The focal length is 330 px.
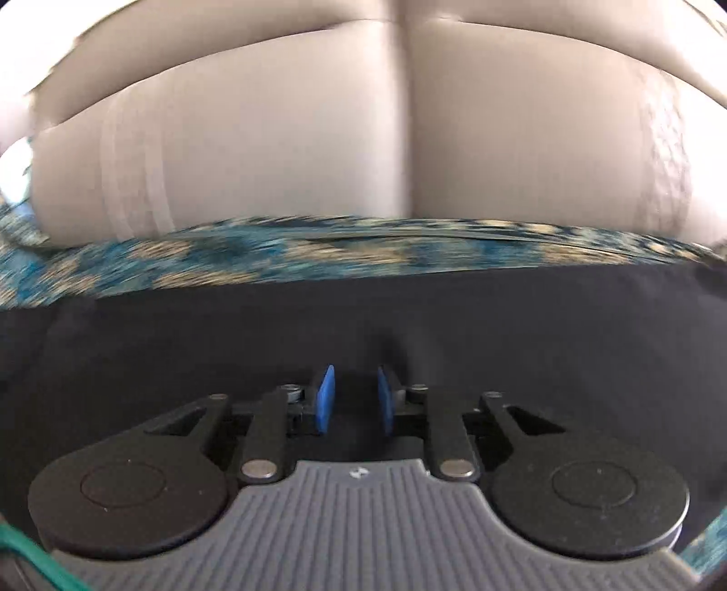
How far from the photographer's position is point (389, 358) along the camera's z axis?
164 millimetres

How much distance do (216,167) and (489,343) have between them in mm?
332

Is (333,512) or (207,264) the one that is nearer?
(333,512)

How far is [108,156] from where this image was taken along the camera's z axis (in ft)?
1.109

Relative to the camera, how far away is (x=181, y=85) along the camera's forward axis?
1.037 ft

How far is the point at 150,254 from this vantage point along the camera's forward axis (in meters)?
0.336

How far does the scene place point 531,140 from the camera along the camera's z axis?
0.313 metres

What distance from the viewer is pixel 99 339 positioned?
0.212 metres

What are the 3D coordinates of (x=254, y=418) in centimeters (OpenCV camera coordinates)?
(-2.5, 3.2, 7.5)

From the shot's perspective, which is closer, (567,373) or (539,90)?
(567,373)

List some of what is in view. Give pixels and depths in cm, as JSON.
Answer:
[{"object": "pants", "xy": [364, 318], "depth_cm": 18.8}]

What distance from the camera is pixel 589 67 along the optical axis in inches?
10.58

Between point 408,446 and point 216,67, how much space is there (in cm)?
42.0

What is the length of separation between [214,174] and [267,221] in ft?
0.294

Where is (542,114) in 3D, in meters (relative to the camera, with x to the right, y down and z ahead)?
(0.201, -0.190, 0.300)

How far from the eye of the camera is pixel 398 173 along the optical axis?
35.9 centimetres

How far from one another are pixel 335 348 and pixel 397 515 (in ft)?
0.424

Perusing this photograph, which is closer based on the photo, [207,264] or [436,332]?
[436,332]
